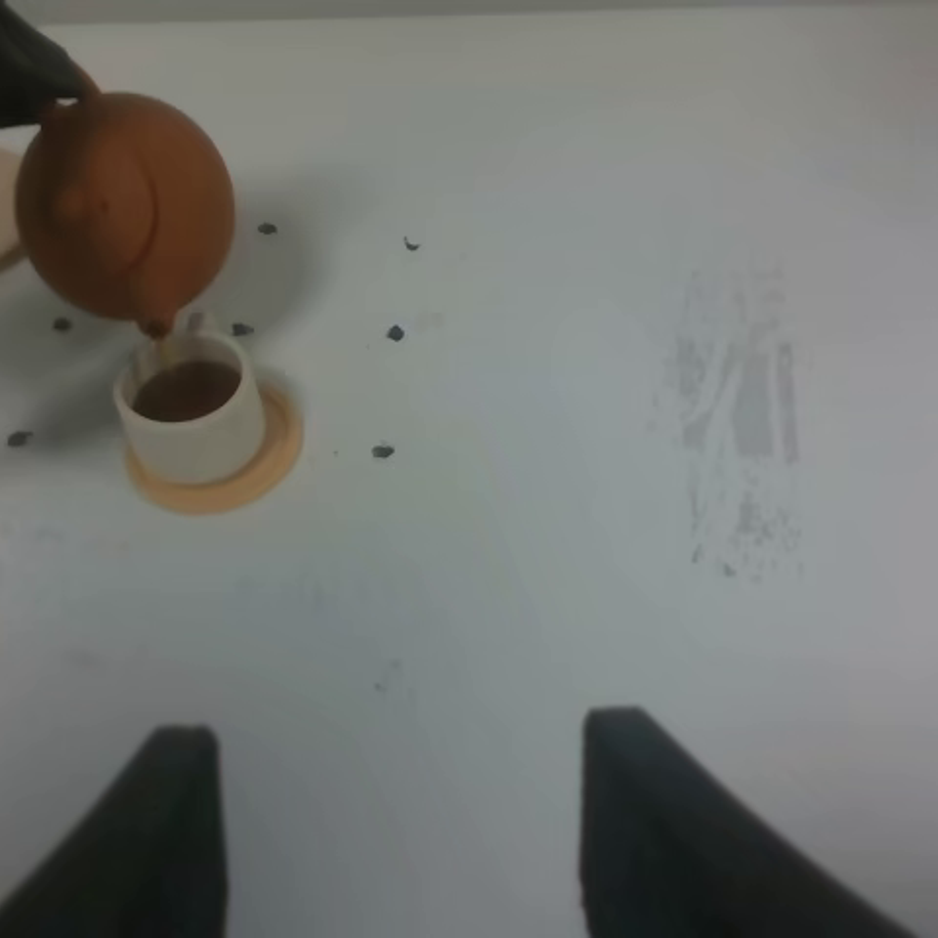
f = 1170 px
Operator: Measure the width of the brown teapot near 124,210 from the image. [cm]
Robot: About 7.5 cm
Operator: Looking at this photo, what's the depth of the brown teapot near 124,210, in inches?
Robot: About 15.3 in
